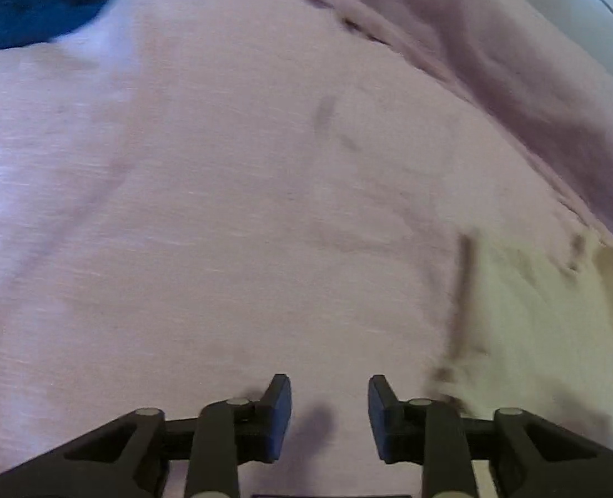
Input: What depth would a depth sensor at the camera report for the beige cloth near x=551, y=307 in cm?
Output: 29.7 centimeters
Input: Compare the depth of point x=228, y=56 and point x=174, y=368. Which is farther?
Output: point x=228, y=56
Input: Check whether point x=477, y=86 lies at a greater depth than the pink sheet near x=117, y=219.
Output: yep
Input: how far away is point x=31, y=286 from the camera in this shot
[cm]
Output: 15.3 centimeters
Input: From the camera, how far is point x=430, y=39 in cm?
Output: 36.7 centimeters
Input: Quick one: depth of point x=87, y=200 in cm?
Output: 18.1 centimeters
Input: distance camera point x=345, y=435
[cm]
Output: 18.2 centimeters
